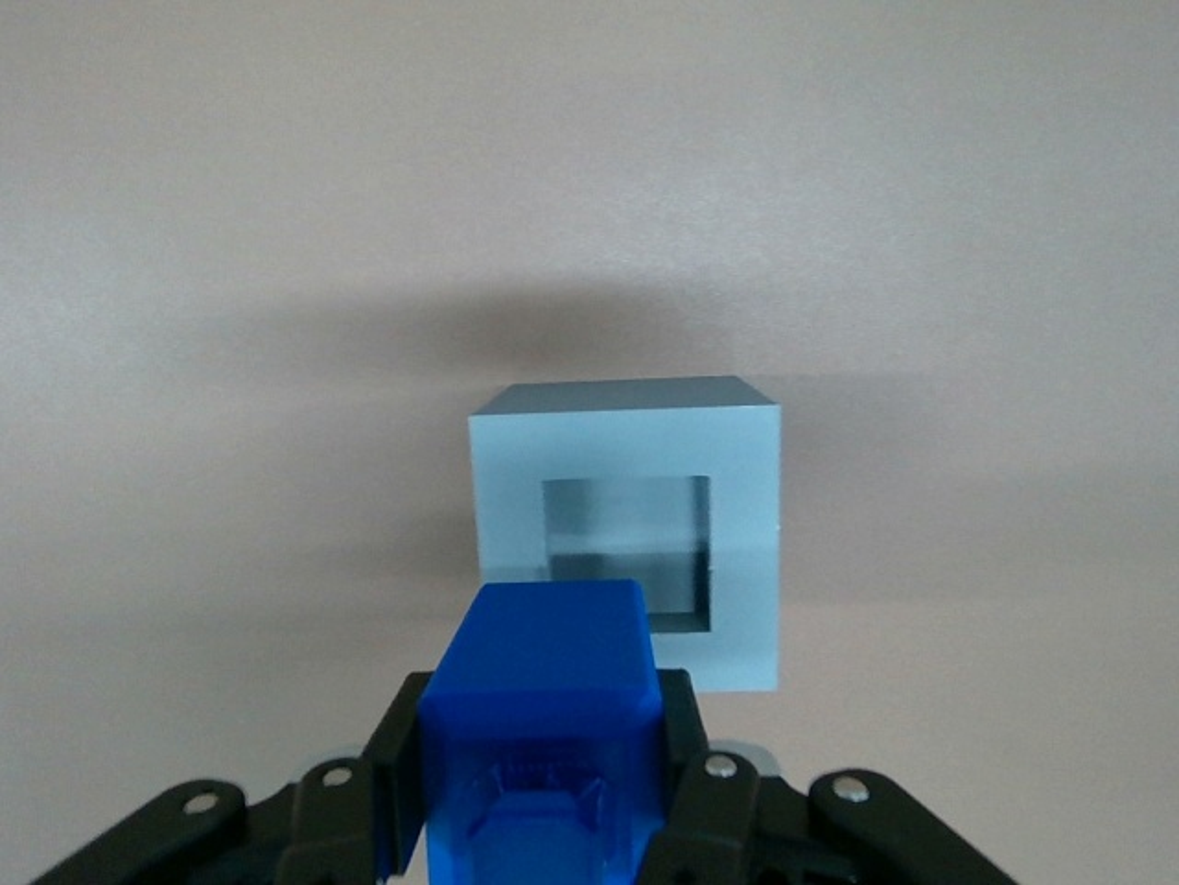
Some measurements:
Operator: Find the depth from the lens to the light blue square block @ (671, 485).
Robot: 22.1 cm
